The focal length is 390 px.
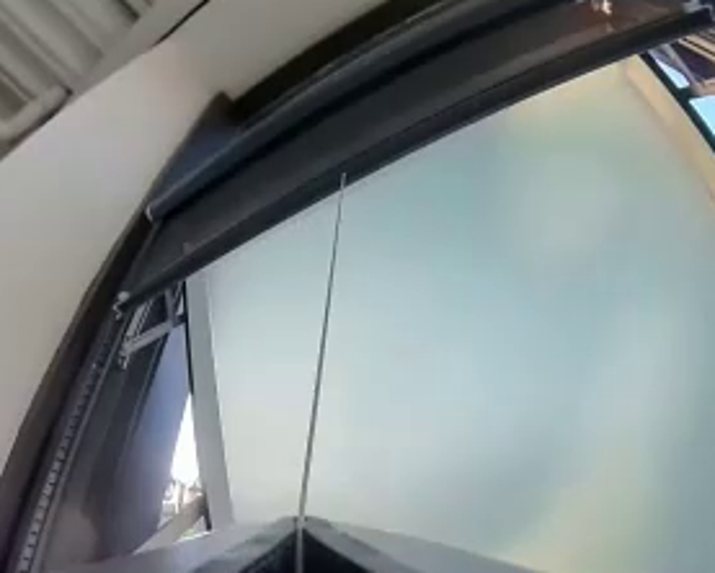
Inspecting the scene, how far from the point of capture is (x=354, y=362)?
1.734ft

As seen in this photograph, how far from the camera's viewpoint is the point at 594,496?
0.36 metres

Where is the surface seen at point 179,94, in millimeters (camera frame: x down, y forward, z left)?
(-568, 1010, 496)

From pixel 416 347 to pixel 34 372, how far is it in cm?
52.1

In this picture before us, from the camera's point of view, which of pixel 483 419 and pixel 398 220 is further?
pixel 398 220

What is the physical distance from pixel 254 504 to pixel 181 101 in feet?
3.44

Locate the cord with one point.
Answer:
(321, 360)

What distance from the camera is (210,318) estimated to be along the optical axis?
0.66 metres

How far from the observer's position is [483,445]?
42.7 centimetres

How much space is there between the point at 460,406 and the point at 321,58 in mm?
1105

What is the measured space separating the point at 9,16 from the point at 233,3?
107.3 cm

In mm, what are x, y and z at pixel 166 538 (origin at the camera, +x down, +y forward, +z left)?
(348, 436, 259)

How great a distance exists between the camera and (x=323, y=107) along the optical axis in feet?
1.81

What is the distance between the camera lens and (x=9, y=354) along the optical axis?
39.1 cm

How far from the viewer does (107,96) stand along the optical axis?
0.73 m

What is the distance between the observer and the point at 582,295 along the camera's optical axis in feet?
1.42

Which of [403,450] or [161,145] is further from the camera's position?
[161,145]

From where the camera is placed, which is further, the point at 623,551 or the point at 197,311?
the point at 197,311
